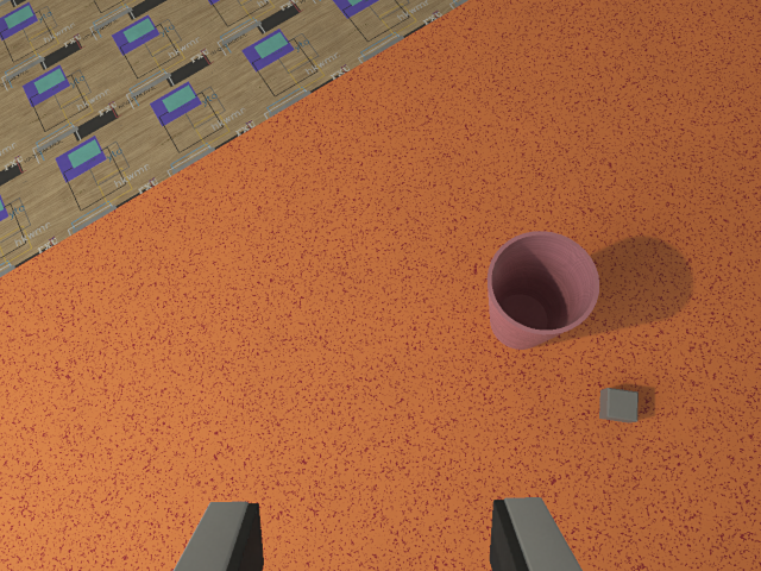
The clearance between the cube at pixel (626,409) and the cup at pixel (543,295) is 6 centimetres.
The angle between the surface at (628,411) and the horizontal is 0 deg.
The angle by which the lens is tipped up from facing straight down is 19 deg.
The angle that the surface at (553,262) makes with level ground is 84 deg.
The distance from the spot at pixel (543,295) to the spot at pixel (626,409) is 11 centimetres.
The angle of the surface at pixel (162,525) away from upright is 90 deg.
